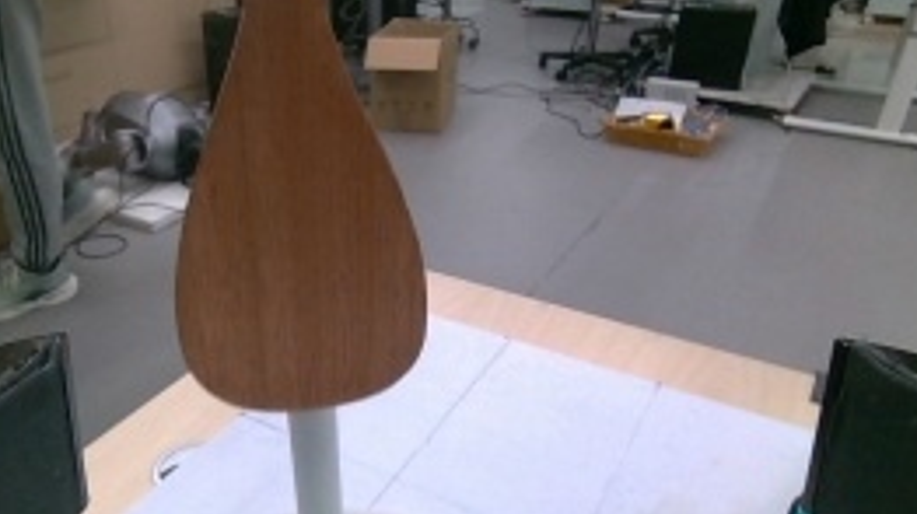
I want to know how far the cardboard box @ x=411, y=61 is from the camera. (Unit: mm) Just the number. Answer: 2876
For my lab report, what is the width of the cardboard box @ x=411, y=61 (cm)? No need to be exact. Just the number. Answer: 34
